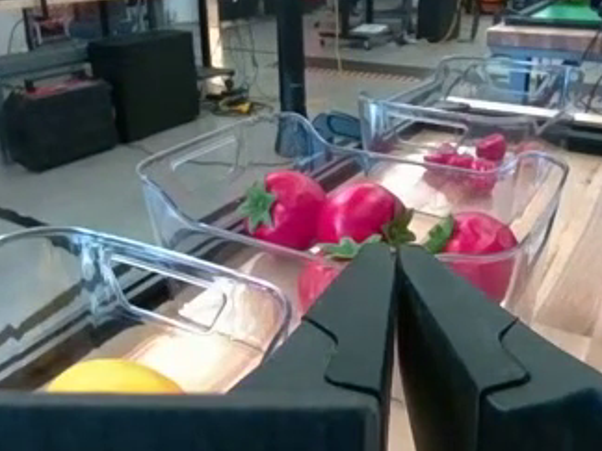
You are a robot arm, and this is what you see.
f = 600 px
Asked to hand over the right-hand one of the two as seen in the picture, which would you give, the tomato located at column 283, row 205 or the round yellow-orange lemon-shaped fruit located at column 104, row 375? the tomato
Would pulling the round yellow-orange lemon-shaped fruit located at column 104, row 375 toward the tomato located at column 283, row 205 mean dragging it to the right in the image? yes
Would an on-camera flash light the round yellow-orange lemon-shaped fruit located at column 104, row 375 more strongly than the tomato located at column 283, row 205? yes
